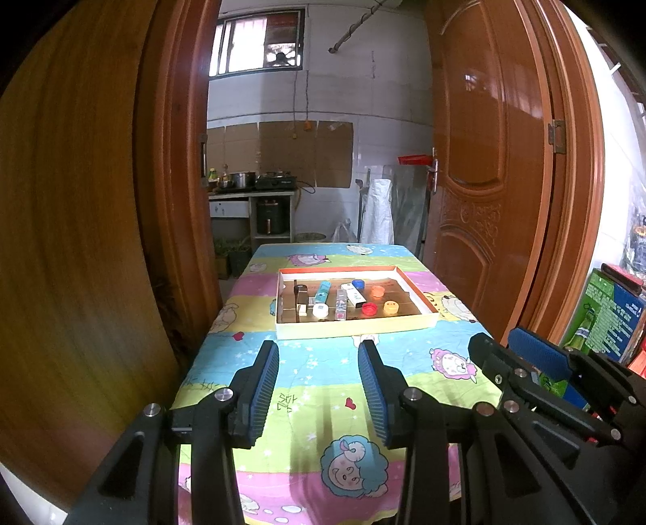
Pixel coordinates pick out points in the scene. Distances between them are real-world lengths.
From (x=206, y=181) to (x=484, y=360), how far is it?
48.2cm

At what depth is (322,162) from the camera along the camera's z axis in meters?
2.161

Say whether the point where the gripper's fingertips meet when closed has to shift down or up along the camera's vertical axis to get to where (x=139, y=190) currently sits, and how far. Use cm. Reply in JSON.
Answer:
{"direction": "up", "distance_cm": 16.9}

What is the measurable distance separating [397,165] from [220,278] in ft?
6.407

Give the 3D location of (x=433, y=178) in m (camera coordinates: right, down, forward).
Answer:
(0.620, -0.565, 1.168)

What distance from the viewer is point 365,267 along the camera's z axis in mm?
613

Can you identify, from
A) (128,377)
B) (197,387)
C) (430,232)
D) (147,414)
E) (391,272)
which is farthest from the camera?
(430,232)

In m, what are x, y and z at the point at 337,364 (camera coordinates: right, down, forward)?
(0.026, 0.123, 0.357)

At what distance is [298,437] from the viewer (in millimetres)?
243

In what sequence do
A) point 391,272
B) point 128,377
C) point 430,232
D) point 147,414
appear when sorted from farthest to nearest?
point 430,232 → point 391,272 → point 128,377 → point 147,414

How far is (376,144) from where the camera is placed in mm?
2094

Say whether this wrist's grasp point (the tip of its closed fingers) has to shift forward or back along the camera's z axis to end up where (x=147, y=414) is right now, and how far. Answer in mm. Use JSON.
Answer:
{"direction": "back", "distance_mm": 69}

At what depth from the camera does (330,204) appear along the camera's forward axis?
91.11 inches

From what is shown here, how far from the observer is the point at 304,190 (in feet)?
7.346

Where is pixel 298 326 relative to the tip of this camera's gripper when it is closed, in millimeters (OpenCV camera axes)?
(-34, 36, 264)

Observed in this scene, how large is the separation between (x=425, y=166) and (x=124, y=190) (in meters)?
1.607

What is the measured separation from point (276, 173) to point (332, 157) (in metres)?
0.656

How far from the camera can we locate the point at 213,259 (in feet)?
1.523

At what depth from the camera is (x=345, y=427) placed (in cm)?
25.7

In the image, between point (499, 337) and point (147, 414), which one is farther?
point (499, 337)

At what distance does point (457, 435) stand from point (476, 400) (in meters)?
0.301

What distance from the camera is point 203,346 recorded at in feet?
1.221

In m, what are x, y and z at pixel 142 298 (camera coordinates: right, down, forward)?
(-0.220, 0.020, 0.249)

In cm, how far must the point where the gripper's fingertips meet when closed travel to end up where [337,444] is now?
18.1

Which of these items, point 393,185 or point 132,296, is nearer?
point 132,296

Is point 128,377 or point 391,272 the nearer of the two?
point 128,377

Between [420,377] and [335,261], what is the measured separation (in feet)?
1.553
